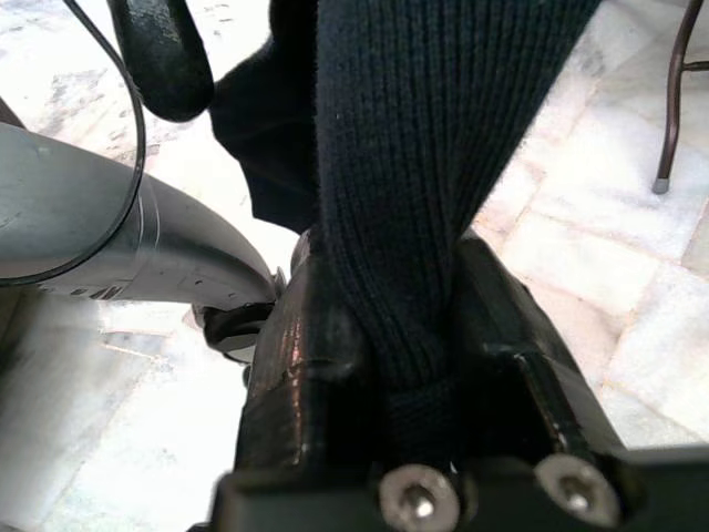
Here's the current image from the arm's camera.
**Question:** Camera distance of the spot at (74, 190)? Reply in plain English.
**Answer:** 0.252 m, roughly.

**Question:** Measure the spot at (341, 313) to the spot at (393, 302), straight line. Reply in plain English.
**Answer:** 0.007 m

**Question:** Depth reading at the spot at (146, 288)? Reply in plain English.
**Answer:** It's 0.311 m away.

**Question:** Compute the depth of the spot at (393, 302) in camera coordinates. Reply in plain English.
**Answer:** It's 0.061 m away.

**Question:** depth from camera for the spot at (71, 162)
Reply in plain English.
**Answer:** Maybe 0.258 m.

**Question:** The spot at (341, 313) is less than 0.1 m from camera, true? Yes or no?
**Answer:** yes

**Question:** From where this photo was taken, how far away is the spot at (623, 422)? Reply in plain English.
**Answer:** The spot at (623, 422) sits about 0.700 m away.

**Question:** How far does the spot at (174, 427) lie from the point of view of this shot? Reply in plain English.
**Answer:** About 0.817 m.

